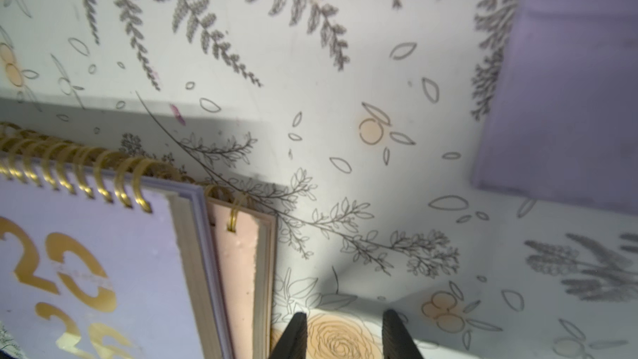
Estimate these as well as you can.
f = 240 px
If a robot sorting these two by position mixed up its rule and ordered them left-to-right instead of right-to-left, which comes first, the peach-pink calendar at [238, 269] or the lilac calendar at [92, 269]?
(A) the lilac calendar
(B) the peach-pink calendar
(A)
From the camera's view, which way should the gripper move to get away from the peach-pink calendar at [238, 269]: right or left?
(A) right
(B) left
(A)
